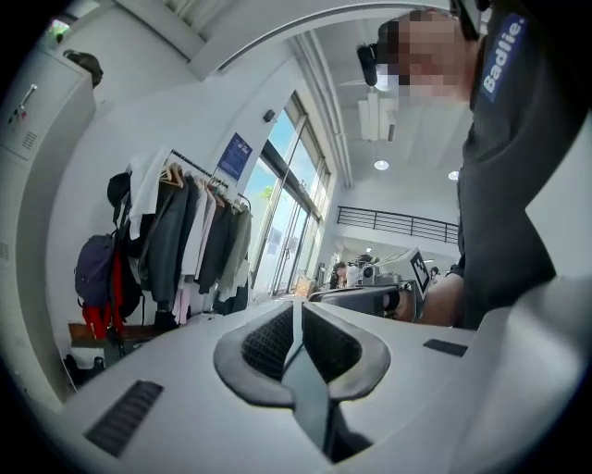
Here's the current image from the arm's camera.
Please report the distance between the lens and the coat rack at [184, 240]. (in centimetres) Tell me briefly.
The distance between the lens and the coat rack at [184, 240] is 70.1 cm.
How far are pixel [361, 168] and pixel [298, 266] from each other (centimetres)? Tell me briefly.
The estimated distance from pixel [298, 266] to pixel [361, 168] is 528.8 cm.
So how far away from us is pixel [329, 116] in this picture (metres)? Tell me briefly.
Along the camera's viewing axis, pixel [329, 116] is 3.102 m out.
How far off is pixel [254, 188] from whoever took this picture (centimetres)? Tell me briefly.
Pixel [254, 188] lies at roughly 221.8 cm from the camera.
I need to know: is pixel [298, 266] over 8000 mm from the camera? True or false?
False
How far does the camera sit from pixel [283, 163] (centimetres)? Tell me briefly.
Measured from the camera, pixel [283, 163] is 255.2 cm away.
